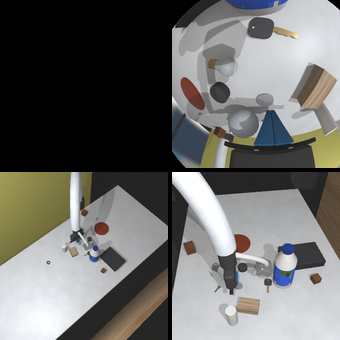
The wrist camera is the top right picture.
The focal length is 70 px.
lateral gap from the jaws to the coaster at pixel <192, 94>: 0.178 m to the left
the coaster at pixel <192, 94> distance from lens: 0.098 m
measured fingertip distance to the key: 0.105 m
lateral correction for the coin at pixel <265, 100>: 0.008 m to the left
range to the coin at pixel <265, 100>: 0.099 m
